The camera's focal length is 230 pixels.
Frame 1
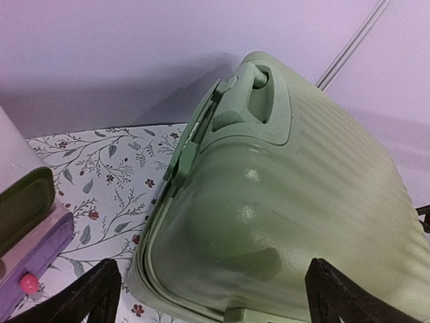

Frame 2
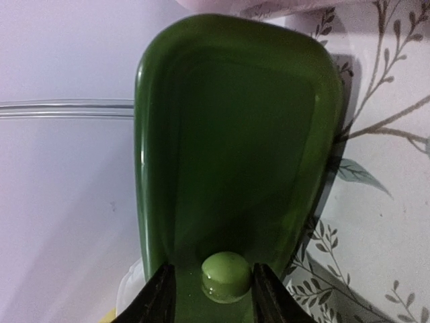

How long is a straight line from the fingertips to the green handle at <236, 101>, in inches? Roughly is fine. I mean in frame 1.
The fingertips are 6 inches from the green handle at <236, 101>.

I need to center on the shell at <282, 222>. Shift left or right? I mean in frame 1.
Easy: right.

